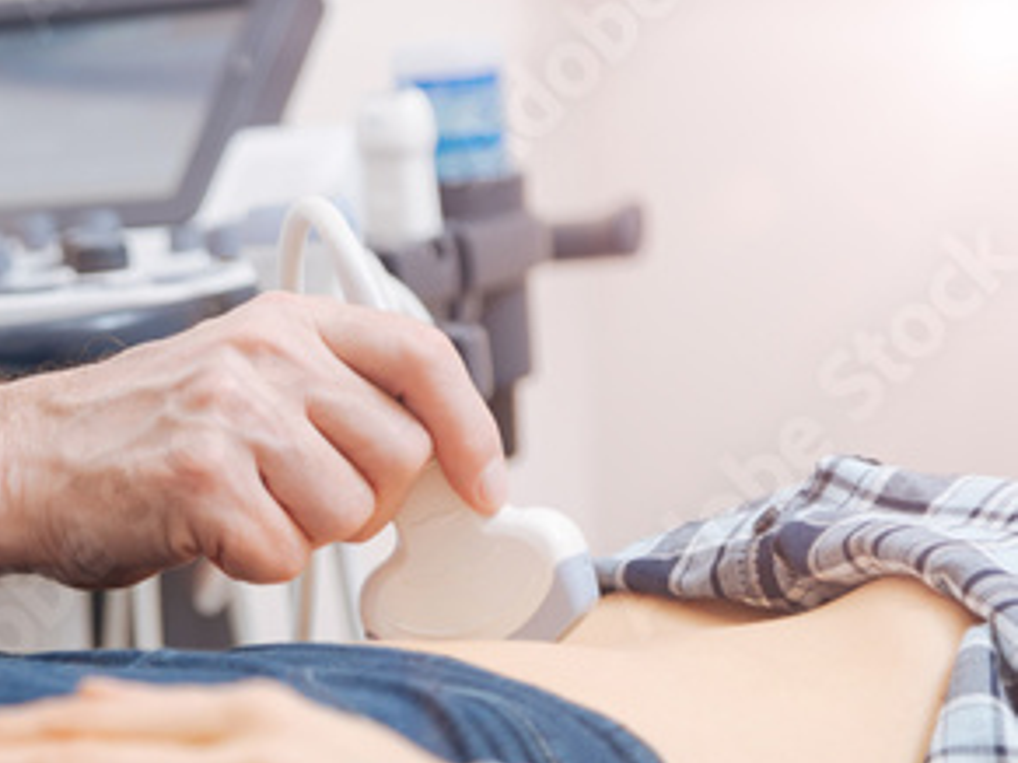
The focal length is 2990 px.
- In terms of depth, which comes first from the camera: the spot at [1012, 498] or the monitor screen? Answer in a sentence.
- From the camera's viewpoint, the closer of the spot at [1012, 498] and the monitor screen is the spot at [1012, 498].
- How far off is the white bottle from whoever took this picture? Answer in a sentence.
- The white bottle appears at a camera distance of 1.58 m.
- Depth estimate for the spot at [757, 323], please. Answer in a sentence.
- The spot at [757, 323] has a depth from the camera of 2.22 m.
